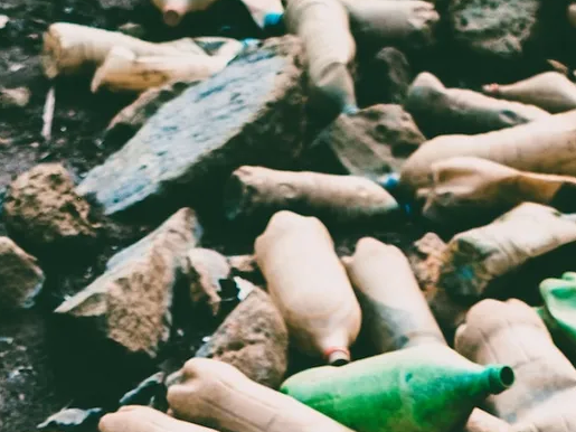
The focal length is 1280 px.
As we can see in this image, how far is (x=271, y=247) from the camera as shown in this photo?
3.47 m

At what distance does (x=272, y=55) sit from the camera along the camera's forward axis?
13.1ft

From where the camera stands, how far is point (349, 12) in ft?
14.6

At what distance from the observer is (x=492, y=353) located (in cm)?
313

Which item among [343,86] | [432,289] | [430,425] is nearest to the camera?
[430,425]

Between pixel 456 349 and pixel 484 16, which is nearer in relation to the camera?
pixel 456 349

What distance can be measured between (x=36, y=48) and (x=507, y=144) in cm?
174

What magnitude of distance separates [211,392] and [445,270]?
768 millimetres

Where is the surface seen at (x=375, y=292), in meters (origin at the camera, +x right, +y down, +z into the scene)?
(0.23, 0.20, 3.34)

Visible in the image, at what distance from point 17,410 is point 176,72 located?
1.46 m

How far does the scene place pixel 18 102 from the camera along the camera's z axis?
13.9ft

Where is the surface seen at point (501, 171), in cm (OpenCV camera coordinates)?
(60, -12, 362)

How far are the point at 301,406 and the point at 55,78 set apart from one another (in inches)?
72.4

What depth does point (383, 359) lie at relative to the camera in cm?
299

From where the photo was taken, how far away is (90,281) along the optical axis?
3.55 m

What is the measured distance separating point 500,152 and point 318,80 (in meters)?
0.69

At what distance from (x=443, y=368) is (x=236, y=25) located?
6.98ft

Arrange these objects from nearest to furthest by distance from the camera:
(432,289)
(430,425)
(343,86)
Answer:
(430,425), (432,289), (343,86)

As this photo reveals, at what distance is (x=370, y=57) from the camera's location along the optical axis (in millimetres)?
4377

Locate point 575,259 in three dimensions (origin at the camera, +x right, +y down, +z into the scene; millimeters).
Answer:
(780, 118, 3510)

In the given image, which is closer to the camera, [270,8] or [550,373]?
[550,373]

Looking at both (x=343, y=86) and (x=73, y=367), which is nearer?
(x=73, y=367)

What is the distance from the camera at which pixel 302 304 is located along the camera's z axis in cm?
327
